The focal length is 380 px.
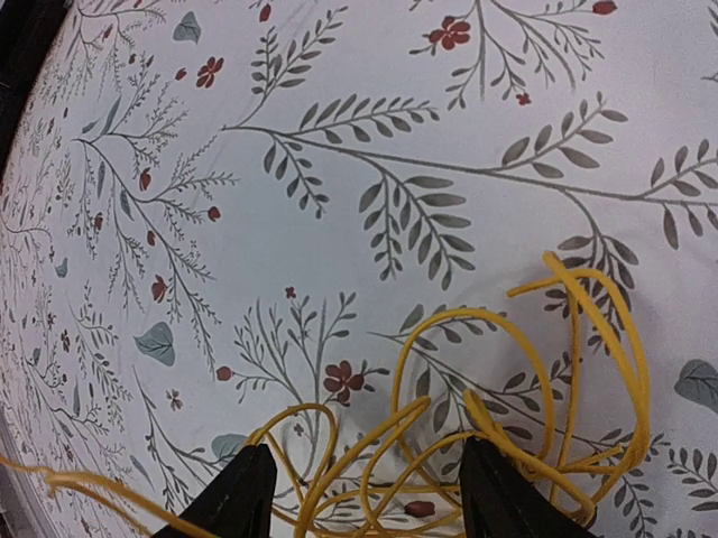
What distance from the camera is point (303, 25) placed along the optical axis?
127 millimetres

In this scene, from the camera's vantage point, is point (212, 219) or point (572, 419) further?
point (212, 219)

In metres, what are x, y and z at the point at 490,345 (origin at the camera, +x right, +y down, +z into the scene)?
(0.034, 0.021, 0.095)

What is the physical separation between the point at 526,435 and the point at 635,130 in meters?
0.09

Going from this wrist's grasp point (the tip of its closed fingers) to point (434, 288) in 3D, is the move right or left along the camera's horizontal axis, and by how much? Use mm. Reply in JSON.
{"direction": "right", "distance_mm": 19}

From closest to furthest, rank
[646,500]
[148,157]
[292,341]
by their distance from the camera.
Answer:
[646,500] → [292,341] → [148,157]

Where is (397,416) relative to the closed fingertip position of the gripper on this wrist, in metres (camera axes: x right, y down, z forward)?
(0.009, -0.009, 0.012)

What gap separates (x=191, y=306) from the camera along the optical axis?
144 millimetres

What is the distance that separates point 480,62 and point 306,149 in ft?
0.20

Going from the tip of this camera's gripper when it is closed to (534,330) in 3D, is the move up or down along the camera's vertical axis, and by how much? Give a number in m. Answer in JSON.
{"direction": "up", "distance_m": 0.036}

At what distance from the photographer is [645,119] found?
0.08 meters

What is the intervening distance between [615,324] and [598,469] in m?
0.04

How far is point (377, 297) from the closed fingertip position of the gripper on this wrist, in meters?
0.05

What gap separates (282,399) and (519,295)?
3.27 inches

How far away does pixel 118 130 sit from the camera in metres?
0.18

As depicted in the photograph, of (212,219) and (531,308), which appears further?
(212,219)

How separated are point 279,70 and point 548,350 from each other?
13.1 centimetres

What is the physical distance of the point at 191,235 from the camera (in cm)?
14.6

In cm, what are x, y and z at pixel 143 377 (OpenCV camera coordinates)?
(-10.5, 5.3, 15.9)

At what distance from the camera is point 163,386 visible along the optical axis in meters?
0.15

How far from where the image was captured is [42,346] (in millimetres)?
230

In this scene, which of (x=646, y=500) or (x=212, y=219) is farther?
(x=212, y=219)

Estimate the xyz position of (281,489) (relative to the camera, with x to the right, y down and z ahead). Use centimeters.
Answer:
(-2.9, 8.2, 12.2)

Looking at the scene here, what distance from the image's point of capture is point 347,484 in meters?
0.11

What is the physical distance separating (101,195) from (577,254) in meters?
0.23

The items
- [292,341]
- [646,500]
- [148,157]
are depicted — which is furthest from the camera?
[148,157]

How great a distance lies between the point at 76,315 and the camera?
19.6 centimetres
